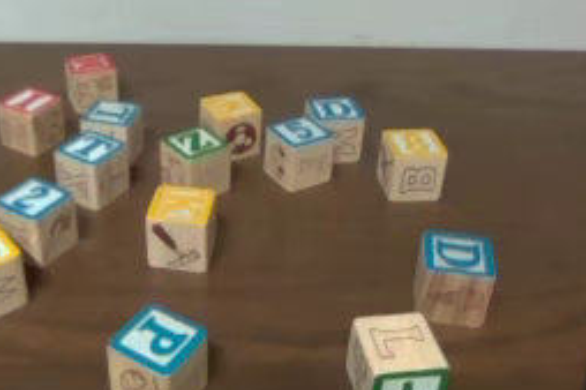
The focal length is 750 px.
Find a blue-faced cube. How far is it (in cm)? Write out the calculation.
Location: (158, 347)
Endpoints: (116, 337), (201, 388)
Size in the image = sqrt((201 - 116)^2 + (388 - 337)^2) = 99 px
Actual size ≈ 3.9 cm
Depth = focal length * actual size / size in the image = 750 * 3.9 / 99 = 29.5 cm
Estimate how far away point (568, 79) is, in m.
0.558
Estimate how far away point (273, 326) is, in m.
0.341
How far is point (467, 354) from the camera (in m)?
0.325
